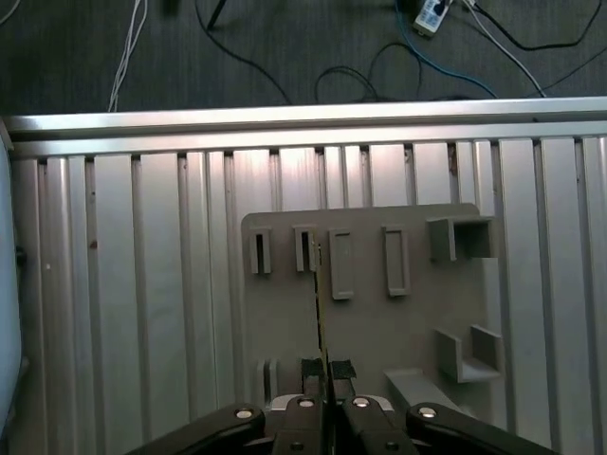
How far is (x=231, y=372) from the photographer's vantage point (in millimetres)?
321

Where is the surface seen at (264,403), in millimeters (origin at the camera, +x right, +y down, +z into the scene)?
(-30, 134, 294)

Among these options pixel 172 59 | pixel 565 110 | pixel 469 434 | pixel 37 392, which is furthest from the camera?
pixel 172 59

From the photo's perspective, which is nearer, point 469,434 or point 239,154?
point 469,434

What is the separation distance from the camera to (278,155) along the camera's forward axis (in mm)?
334

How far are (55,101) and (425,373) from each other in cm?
131.8

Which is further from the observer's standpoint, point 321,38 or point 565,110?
point 321,38

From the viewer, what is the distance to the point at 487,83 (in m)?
1.213

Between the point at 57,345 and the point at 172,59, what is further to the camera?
the point at 172,59

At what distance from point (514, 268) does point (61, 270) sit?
396 millimetres

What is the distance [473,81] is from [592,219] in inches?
40.89

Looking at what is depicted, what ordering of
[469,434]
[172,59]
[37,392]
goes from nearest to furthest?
[469,434]
[37,392]
[172,59]

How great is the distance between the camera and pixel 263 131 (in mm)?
330

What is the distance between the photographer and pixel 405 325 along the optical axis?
1.054 feet

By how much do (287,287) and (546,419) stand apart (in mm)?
260

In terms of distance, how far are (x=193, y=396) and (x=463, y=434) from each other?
0.272 metres

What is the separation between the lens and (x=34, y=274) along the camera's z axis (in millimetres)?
316

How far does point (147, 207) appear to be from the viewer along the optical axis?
0.323 metres

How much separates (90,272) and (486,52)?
1343 millimetres

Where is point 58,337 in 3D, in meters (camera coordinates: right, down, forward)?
(-0.207, 0.089, 0.316)

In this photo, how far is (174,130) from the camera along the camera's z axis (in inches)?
12.99

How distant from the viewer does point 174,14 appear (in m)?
1.172

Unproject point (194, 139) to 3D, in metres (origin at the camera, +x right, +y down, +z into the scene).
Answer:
(-0.093, -0.081, 0.327)
